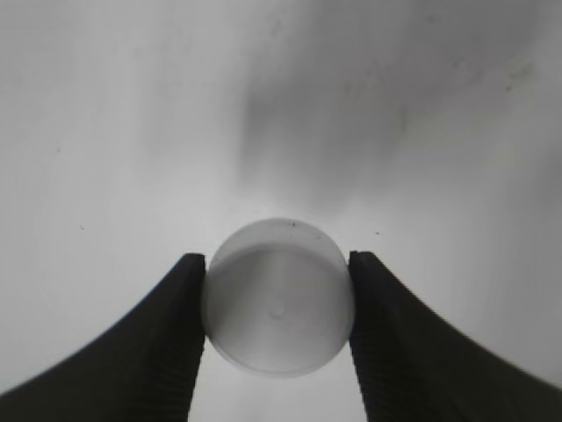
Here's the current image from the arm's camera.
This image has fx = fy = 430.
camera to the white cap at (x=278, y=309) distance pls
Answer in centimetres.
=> around 10.1 centimetres
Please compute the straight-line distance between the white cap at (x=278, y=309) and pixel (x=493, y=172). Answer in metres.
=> around 0.085 metres
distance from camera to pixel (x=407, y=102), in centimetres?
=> around 13.5 centimetres
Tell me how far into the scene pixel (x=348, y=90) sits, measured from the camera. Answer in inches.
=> around 5.3 inches
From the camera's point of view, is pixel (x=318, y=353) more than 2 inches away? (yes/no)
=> yes
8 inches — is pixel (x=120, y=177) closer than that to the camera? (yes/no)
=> yes
